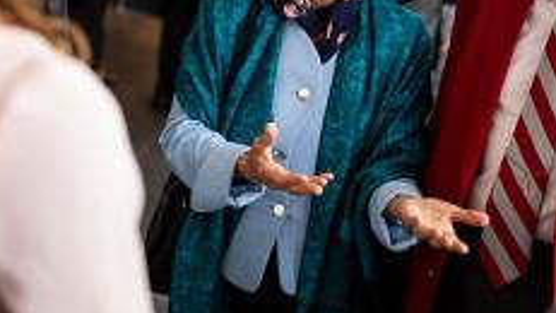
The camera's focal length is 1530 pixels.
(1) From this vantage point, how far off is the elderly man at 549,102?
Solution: 241.2 cm
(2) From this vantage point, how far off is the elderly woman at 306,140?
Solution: 248.2 cm
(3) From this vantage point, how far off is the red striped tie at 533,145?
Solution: 241.6 cm
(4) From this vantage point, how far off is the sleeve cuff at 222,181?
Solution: 235.8 cm
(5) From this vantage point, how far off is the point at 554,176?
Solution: 240.1 cm
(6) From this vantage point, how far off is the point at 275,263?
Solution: 254.0 cm
